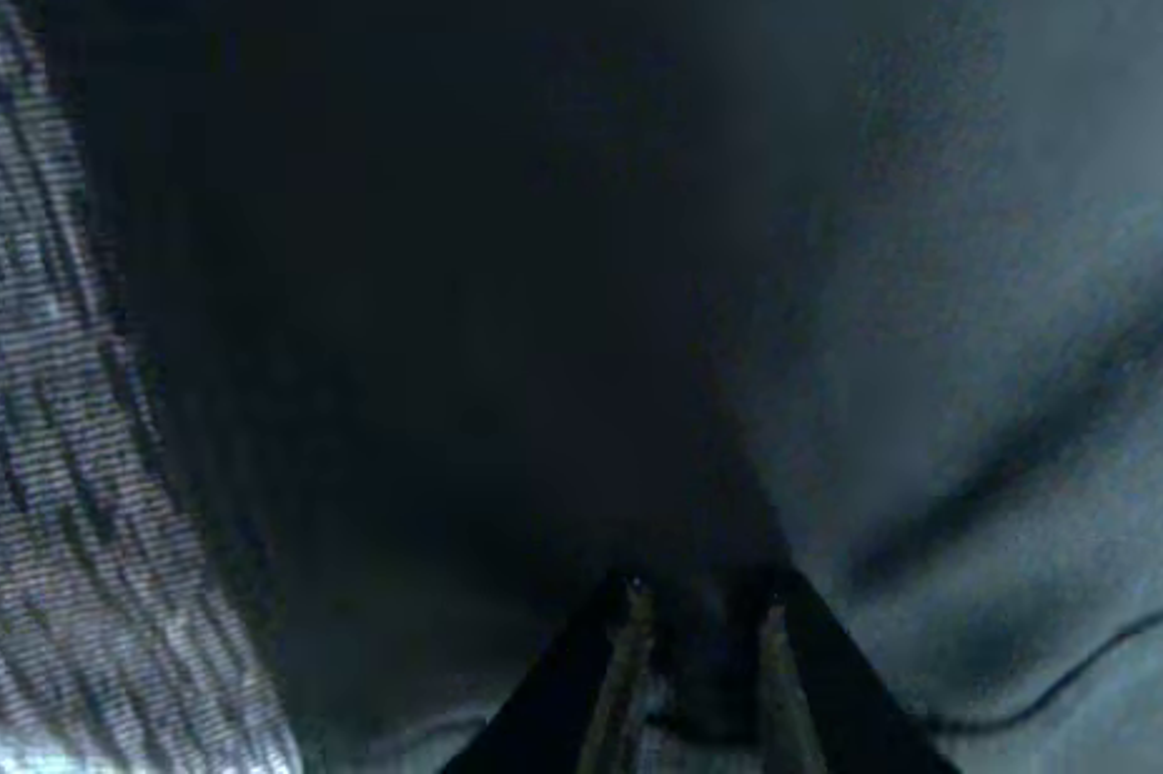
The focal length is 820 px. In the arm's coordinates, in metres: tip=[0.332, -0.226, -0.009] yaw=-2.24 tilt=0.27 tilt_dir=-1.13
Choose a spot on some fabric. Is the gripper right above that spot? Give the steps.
Fabric: at (855, 224)
Spot straight below the gripper: (683, 612)
Gap right in the picture ~ 0.016 m
Gap up in the picture ~ 0.046 m
Picture right, in the arm's axes = (cos(yaw), sin(yaw)) = (cos(-2.24), sin(-2.24)) = (-0.620, -0.784)
Picture up, in the arm's axes = (-sin(yaw), cos(yaw)) = (0.784, -0.620)
Move = gap right * picture right + gap up * picture up = 0.016 * (-0.620, -0.784) + 0.046 * (0.784, -0.620) = (0.026, -0.041) m
Goal = tip + move = (0.332, -0.226) + (0.026, -0.041) = (0.358, -0.267) m
Distance to move = sqrt(0.026**2 + (-0.041)**2) = 0.049 m
Lined up (within 0.02 m)? 0.049 >= 0.02, so no
